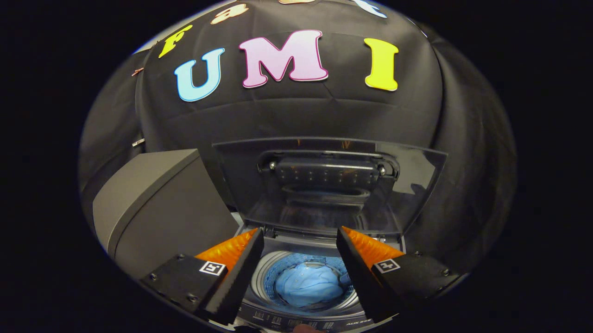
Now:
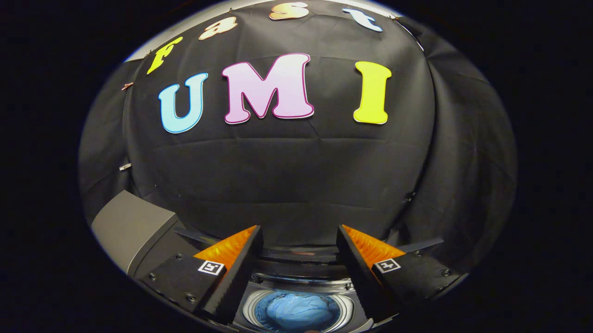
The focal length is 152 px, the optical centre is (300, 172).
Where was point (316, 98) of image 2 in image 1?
[329, 65]
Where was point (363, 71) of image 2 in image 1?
[372, 46]
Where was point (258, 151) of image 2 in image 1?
[275, 111]
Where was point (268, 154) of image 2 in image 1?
[285, 114]
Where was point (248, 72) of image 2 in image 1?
[264, 44]
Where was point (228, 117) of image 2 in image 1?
[246, 82]
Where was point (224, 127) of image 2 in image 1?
[242, 91]
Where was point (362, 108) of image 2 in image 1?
[373, 75]
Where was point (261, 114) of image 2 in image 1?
[278, 78]
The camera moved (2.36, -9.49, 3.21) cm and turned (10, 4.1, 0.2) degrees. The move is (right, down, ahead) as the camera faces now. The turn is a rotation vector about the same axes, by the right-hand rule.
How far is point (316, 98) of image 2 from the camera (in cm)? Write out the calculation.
In image 1: (329, 65)
Lens distortion: too large to triangulate
Estimated depth ≈ 51.4 cm
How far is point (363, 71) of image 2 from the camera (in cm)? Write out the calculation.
In image 1: (372, 46)
Lens distortion: too large to triangulate
Estimated depth ≈ 45.0 cm
